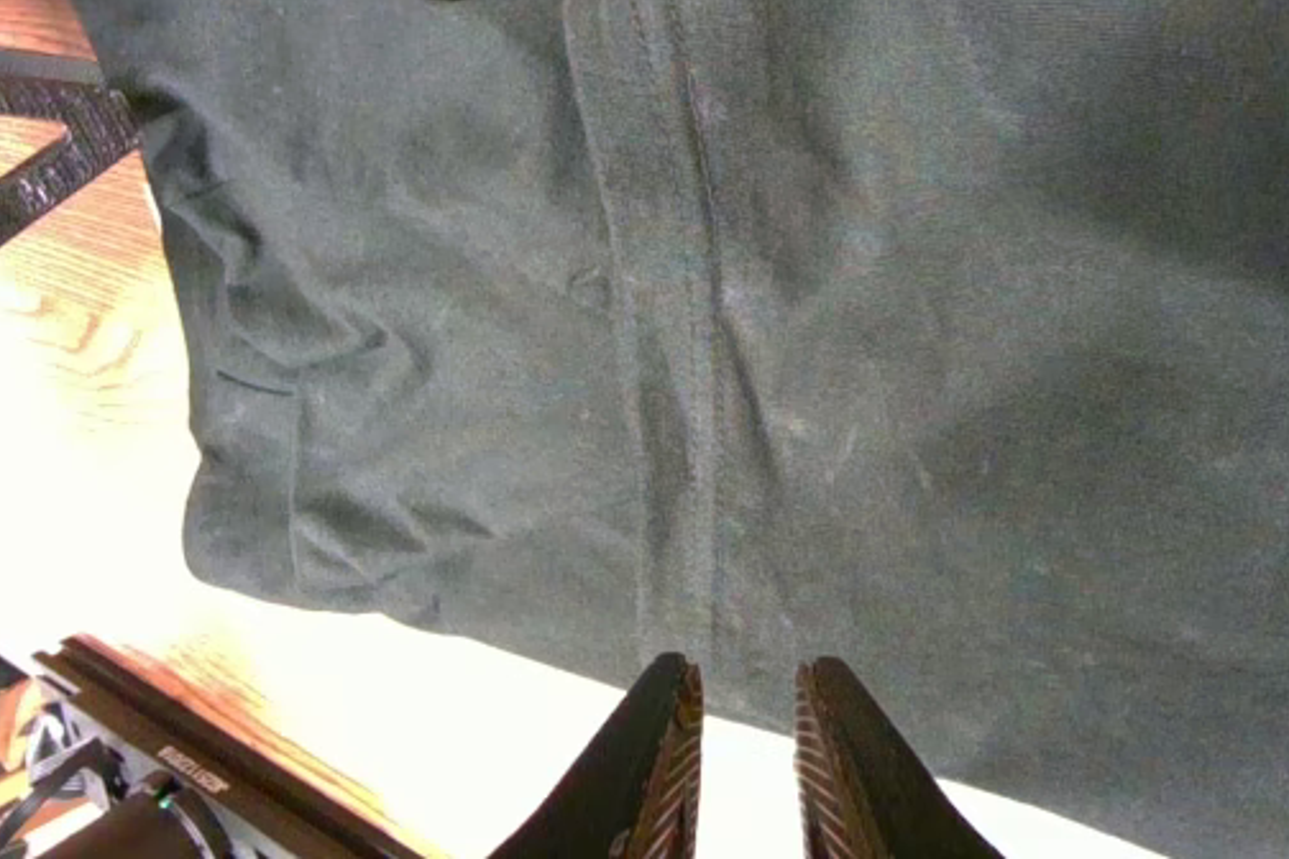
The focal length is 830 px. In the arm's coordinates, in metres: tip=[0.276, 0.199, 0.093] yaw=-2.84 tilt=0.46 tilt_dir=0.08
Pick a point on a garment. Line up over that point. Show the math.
Garment: pixel (909, 305)
Going straight down, the gripper lands at: (948, 422)
Error right in the picture ≈ -0.010 m
Error up in the picture ≈ 0.025 m
Picture right, in the arm's axes = (cos(yaw), sin(yaw)) = (cos(-2.84), sin(-2.84)) = (-0.955, -0.297)
Picture up, in the arm's axes = (-sin(yaw), cos(yaw)) = (0.297, -0.955)
Move = error right · picture right + error up · picture up = -0.010 · (-0.955, -0.297) + 0.025 · (0.297, -0.955) = (0.017, -0.021) m
Goal = tip + move = (0.276, 0.199) + (0.017, -0.021) = (0.293, 0.178) m
Distance to move = √(0.017² + (-0.021)²) = 0.027 m
Already lined up (within 0.02 m)? 0.027 ≥ 0.02, so no
